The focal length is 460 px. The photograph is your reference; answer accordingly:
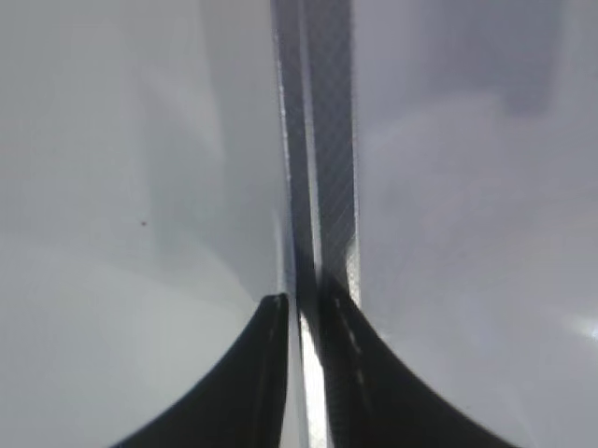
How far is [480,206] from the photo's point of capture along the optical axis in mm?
109

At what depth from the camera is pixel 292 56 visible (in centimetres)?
9.5

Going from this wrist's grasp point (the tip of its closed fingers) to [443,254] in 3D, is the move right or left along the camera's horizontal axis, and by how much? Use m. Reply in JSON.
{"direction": "right", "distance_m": 0.033}

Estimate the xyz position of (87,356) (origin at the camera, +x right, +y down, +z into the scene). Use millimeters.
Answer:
(-55, 38, 119)

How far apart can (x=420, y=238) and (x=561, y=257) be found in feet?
0.117

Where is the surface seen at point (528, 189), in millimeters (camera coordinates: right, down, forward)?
(53, -4, 107)

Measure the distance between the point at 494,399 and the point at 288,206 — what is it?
0.268 ft

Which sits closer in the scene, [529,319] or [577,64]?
[577,64]

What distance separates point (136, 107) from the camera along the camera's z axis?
0.097 metres

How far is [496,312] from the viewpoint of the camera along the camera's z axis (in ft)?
0.391

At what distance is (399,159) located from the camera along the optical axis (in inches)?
4.05

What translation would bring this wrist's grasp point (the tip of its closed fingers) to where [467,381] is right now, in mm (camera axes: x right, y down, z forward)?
(43, 12, 7)

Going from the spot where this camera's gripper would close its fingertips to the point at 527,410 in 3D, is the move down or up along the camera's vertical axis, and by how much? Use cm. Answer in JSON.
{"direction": "down", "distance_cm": 2.2}

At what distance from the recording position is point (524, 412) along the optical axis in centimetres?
13.2

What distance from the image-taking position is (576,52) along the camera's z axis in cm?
9.6

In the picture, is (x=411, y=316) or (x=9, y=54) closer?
(x=9, y=54)

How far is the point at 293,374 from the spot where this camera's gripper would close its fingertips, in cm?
1.1

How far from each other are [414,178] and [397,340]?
4.5cm

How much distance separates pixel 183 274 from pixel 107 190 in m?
0.026

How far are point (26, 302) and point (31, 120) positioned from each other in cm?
4.5

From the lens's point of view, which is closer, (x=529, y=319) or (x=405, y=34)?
(x=405, y=34)

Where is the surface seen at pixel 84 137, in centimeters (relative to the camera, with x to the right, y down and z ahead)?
(-4.6, -1.5, 9.9)

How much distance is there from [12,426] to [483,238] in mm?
135

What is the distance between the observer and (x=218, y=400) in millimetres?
72

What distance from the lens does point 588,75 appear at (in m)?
0.098
